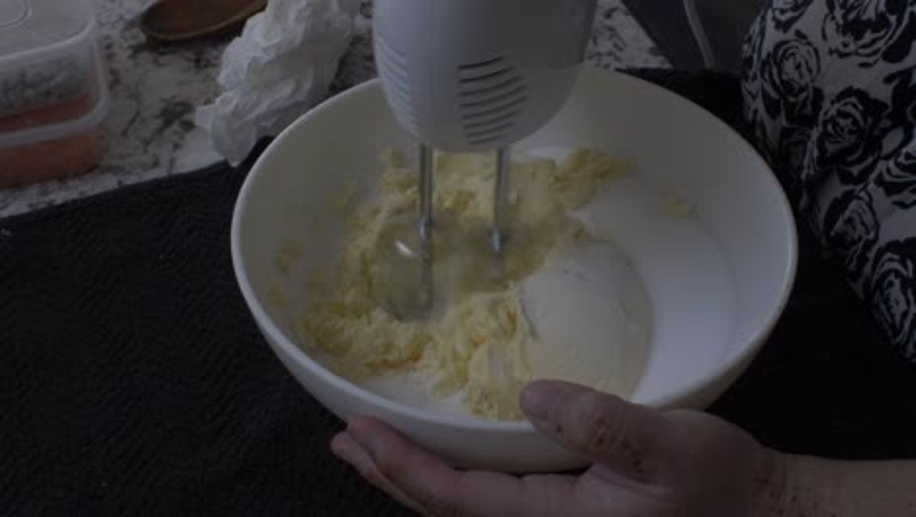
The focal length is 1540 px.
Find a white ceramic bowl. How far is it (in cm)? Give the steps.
Pixel: (670, 253)
Opposite edges: (235, 249), (795, 249)
Size in pixels = 795 - 235 = 560 px
Actual size ≈ 29.1 cm
Distance = focal length × actual size / size in pixels = 1540 × 29.1 / 560 = 80.0 cm
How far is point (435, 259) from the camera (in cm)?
80.0
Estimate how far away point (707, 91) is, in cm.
93.2
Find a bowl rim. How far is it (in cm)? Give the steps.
Pixel: (474, 422)
Opposite edges: (235, 277), (795, 273)
Size in pixels = √((795 - 235)² + (277 - 273)²) = 560 px
Actual size ≈ 24.9 cm
Distance = focal length × actual size / size in pixels = 1540 × 24.9 / 560 = 68.5 cm
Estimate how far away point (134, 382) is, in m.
0.78
